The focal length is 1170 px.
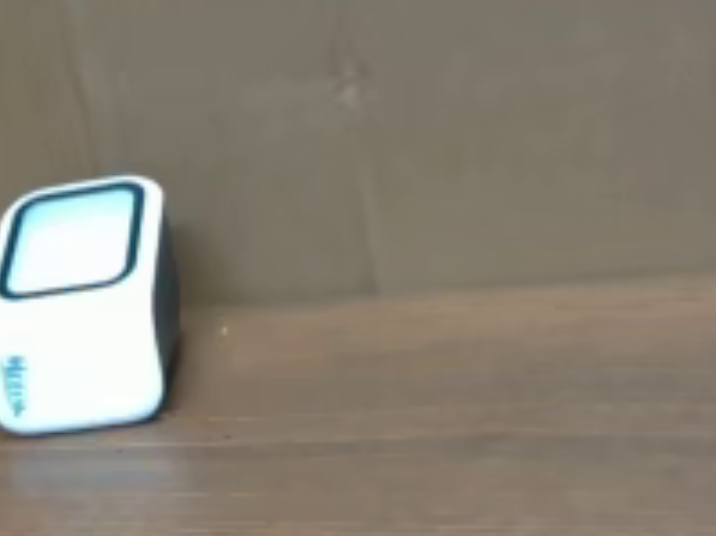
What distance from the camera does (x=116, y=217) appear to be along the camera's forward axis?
582 mm

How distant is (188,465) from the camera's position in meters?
0.50

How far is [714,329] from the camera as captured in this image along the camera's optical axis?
552mm

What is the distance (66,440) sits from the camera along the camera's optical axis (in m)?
0.54

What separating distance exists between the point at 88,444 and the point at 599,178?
0.28 m

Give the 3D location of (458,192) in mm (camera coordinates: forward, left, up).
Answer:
(621, -49, 38)

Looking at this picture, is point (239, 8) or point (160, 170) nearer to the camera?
point (239, 8)

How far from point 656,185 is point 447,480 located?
21.2 centimetres

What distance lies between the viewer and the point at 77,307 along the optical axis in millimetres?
532

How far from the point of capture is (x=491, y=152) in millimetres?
610

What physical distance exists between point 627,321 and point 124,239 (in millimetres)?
244

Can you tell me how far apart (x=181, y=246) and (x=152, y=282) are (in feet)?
0.40

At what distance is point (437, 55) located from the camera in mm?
596

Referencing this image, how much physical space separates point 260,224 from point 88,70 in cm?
12.7

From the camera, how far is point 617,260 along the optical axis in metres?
0.62

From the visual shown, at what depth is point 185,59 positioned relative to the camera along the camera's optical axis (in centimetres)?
62.4

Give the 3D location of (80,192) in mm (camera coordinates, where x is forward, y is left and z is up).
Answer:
(604, 146, 40)

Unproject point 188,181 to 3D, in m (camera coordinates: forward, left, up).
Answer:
(0.652, 0.096, 0.048)

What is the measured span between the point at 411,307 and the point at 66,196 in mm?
190
